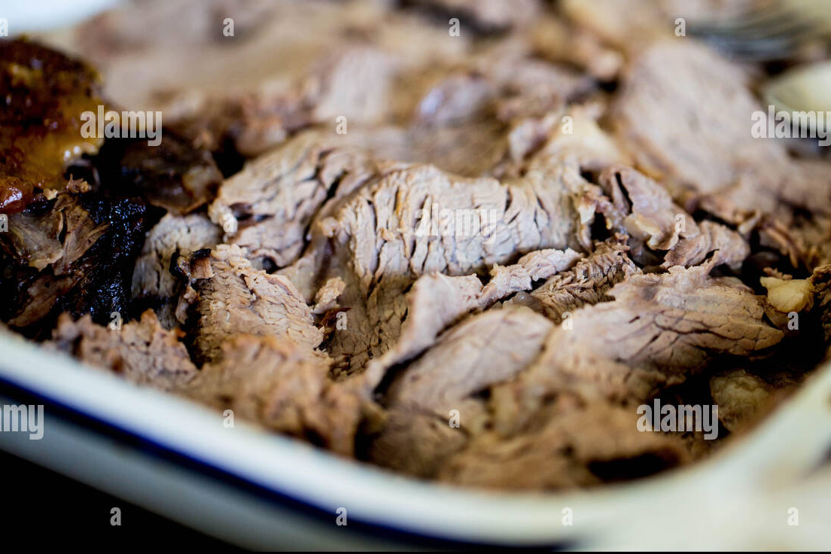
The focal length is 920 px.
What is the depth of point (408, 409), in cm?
18.9
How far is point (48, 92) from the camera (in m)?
0.232
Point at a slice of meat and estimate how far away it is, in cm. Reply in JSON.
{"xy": [439, 238], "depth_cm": 22.0}
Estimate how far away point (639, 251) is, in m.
0.220
